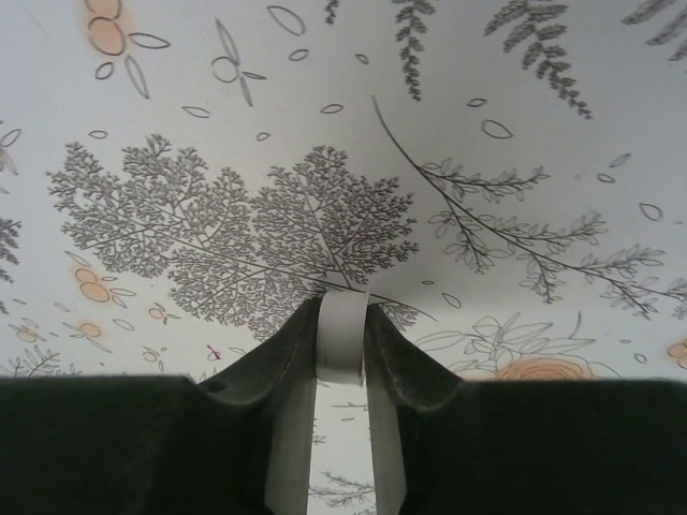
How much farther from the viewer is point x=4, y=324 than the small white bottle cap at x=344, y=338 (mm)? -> about 44 mm
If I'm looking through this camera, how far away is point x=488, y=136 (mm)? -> about 112 mm
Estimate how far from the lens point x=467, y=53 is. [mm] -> about 101 mm
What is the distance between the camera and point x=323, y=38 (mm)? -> about 103 mm
